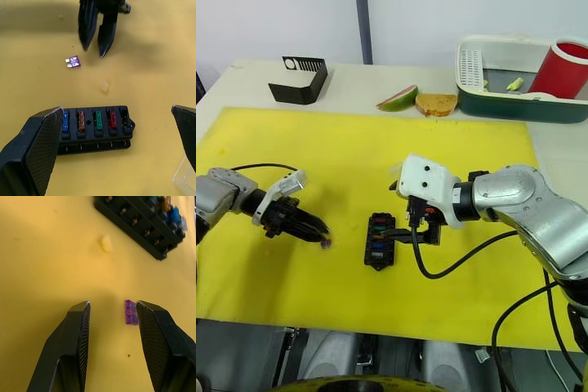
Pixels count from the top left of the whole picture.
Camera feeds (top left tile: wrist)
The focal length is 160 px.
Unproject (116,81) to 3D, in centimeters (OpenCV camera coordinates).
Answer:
(2.6, -2.3, 21.9)

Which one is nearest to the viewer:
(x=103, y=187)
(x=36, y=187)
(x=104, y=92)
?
(x=36, y=187)

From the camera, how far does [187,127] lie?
3.31 inches

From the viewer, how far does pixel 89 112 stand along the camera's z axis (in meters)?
0.175

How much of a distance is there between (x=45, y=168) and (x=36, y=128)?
2.0 cm

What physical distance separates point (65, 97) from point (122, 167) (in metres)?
0.105

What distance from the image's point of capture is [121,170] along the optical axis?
6.60 inches

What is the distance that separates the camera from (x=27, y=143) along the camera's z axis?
0.062m

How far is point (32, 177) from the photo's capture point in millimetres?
62

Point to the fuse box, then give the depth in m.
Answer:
[95,128], 0.165 m

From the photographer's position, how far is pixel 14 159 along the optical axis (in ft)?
0.188

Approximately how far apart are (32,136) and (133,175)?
5.34 inches

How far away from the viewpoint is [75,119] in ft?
0.559

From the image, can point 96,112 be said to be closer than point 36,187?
No

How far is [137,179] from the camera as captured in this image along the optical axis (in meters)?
0.164

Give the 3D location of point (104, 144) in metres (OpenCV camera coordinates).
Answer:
(0.007, 0.050, 0.171)

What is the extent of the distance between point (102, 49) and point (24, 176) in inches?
8.05

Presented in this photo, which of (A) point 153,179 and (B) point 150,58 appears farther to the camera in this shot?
(B) point 150,58
